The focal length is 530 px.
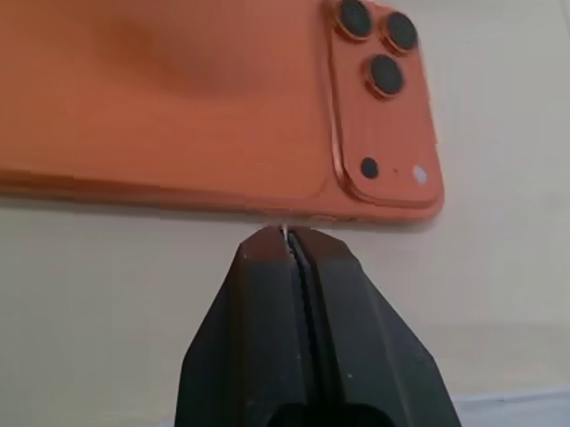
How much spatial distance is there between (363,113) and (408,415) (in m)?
0.13

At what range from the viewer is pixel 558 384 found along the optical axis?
0.20m

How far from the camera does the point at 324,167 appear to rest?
0.17 metres

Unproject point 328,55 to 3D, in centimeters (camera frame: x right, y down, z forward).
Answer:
(1.5, -5.3, 18.0)

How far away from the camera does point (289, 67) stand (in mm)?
170

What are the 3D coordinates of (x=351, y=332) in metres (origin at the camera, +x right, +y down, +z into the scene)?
(0.008, 0.015, 0.066)

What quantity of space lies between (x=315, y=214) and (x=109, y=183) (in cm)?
6.2

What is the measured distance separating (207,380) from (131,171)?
0.08m

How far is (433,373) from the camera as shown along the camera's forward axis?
0.07m

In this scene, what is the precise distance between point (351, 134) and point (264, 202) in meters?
0.04

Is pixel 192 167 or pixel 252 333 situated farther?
pixel 192 167

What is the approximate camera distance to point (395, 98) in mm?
189

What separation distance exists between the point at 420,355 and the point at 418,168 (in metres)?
0.12

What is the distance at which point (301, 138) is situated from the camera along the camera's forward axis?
6.46 inches

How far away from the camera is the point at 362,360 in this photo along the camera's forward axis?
0.06 meters

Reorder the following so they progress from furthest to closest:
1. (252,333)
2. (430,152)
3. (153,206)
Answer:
(430,152) → (153,206) → (252,333)

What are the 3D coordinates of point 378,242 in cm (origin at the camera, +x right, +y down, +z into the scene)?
(3.1, 1.0, 18.3)

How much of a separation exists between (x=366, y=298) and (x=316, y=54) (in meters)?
0.12

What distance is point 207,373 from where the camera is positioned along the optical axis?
0.210ft

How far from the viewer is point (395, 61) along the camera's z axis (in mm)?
192

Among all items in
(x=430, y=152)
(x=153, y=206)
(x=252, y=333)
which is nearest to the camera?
(x=252, y=333)

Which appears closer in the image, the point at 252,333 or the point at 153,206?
the point at 252,333
